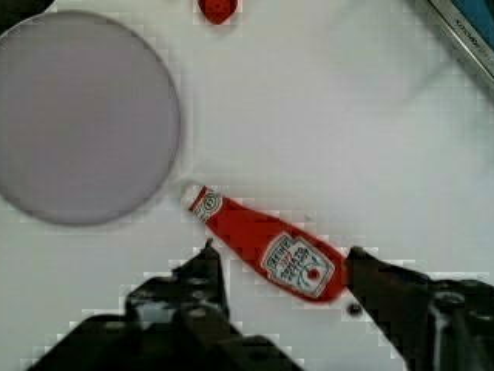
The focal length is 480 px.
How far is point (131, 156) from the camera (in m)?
0.55
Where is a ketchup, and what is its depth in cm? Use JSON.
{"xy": [264, 245], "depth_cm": 53.2}
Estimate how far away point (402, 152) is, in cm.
56.7
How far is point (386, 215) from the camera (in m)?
0.56
